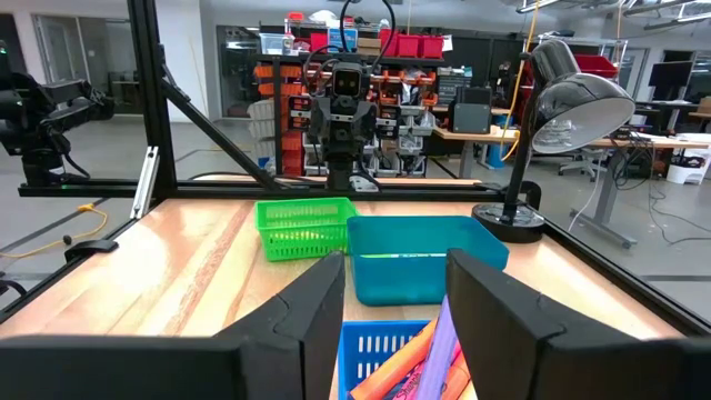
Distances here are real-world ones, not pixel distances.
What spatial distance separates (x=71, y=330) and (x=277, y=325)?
1.350 feet

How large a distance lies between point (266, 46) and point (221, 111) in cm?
236.9

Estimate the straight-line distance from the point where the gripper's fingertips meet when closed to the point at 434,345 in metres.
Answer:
0.199

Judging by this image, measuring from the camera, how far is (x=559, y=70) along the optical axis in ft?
1.627

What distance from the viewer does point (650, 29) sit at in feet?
13.327

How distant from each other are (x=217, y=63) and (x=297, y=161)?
8.994 feet

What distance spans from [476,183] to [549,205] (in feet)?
8.545

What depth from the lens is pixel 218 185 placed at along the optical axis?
0.766 m

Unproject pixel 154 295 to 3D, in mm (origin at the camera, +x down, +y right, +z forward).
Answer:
(110, -235, 419)

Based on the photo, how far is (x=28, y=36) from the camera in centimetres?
408.6

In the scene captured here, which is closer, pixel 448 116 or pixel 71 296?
pixel 71 296

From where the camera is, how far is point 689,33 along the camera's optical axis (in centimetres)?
401.2

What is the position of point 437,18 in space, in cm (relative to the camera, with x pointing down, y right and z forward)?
(-216.6, 95.7, 427.2)

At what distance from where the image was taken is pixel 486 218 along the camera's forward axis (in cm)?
62.3

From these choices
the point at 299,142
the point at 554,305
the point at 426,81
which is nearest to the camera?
the point at 554,305

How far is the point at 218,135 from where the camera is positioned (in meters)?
0.695

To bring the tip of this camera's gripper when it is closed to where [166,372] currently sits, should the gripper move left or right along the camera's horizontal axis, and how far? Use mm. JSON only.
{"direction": "left", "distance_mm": 30}

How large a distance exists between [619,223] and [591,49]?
2597mm

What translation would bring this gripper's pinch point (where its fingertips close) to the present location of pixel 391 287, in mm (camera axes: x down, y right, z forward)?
(79, 29, 298)

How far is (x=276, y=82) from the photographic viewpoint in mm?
2499

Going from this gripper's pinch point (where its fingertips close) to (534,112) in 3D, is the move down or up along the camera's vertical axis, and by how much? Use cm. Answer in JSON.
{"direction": "up", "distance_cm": 14.1}

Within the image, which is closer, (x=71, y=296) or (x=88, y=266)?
(x=71, y=296)

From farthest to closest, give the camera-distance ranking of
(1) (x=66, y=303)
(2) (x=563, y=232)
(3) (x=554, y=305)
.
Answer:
(2) (x=563, y=232)
(1) (x=66, y=303)
(3) (x=554, y=305)

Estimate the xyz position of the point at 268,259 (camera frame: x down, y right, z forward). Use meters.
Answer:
(0.081, -0.122, 0.498)

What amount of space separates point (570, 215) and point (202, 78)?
173.34 inches

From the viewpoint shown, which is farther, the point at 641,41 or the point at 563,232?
the point at 641,41

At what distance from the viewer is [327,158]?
749mm
